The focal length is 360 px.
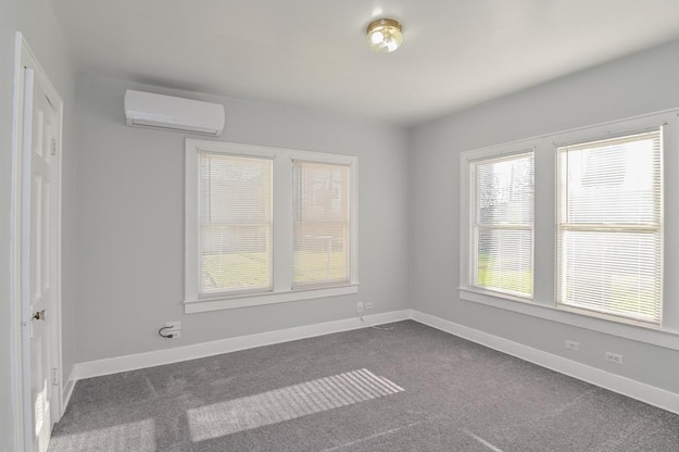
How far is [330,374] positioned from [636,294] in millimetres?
2578

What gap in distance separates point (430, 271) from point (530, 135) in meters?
2.03

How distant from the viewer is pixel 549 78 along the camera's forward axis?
324 centimetres

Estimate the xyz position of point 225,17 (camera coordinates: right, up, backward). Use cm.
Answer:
(-73, 134, -229)

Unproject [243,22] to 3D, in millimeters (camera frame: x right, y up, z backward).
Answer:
(-627, 1339, -2341)

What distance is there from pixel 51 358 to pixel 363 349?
8.77 feet

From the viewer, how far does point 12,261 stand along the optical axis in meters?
1.50

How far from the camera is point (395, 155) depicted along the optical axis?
494 centimetres

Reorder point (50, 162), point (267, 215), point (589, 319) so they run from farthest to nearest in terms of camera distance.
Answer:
point (267, 215) > point (589, 319) > point (50, 162)

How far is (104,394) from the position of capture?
9.23 feet

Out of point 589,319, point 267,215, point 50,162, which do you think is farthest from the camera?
point 267,215

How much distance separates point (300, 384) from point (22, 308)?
2.06 metres

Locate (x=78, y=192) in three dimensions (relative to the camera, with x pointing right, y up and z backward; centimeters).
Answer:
(-227, 29, -310)

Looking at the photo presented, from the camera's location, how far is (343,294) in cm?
451

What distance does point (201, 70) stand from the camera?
10.0ft

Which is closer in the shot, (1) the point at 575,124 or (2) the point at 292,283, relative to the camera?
(1) the point at 575,124

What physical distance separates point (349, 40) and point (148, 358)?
10.8 feet

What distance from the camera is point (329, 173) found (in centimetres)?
442

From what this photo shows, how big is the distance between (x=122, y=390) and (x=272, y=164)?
2.52 metres

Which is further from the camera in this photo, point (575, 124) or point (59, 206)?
point (575, 124)

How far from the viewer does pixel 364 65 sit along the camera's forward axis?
301 centimetres

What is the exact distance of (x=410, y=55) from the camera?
2.81 metres

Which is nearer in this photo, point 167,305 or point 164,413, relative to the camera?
point 164,413
